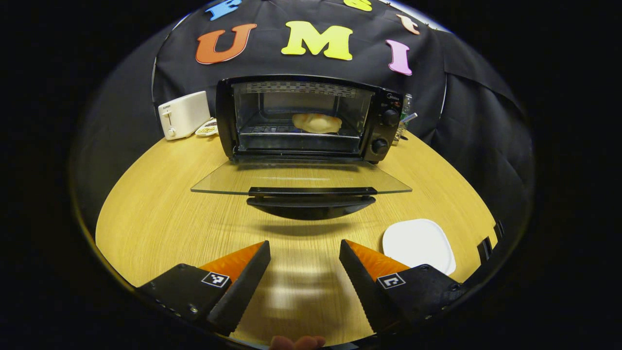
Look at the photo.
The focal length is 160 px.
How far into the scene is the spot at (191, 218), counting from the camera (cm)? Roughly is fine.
18 cm

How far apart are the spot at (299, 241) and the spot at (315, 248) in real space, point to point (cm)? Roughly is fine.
2 cm

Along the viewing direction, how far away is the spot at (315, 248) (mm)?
166 mm

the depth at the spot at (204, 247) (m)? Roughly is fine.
0.14 m

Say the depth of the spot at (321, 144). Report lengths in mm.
283 mm

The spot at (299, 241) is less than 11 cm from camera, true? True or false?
False

